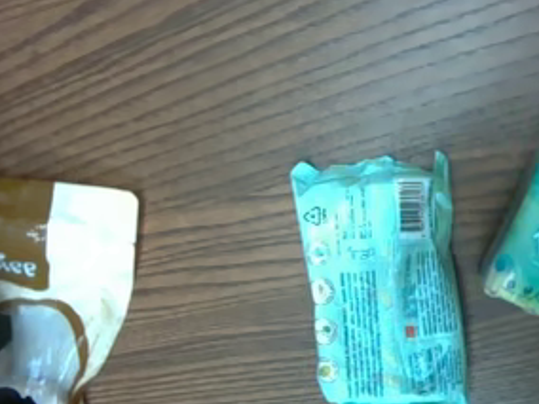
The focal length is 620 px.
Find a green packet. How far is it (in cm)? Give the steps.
Location: (374, 203)
Edges: (312, 294), (456, 283)
Size in pixels = √((456 − 312)² + (294 − 283)²) = 144 px
Real size ≈ 6.9 cm
Depth = focal length × real size ÷ size in pixels = 620 × 6.9 ÷ 144 = 29.7 cm
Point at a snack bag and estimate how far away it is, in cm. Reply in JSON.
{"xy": [16, 245], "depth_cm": 34.8}
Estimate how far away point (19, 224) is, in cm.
34.6
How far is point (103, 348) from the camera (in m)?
0.349
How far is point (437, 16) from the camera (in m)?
0.296
